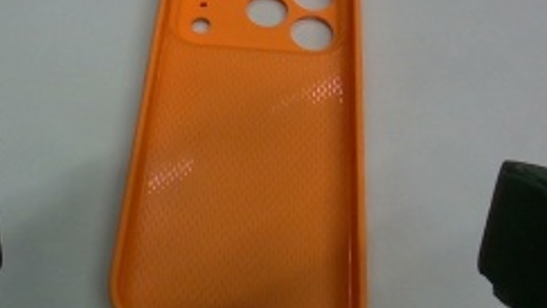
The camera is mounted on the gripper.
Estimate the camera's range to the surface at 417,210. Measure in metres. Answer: ~0.170 metres
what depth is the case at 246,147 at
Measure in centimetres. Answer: ~17.1 centimetres
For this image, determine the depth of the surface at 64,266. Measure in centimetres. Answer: ~14.7 centimetres
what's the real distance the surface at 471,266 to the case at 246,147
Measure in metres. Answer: ~0.080 metres
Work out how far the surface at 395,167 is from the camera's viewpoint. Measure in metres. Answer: ~0.176 metres
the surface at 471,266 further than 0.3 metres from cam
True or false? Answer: false
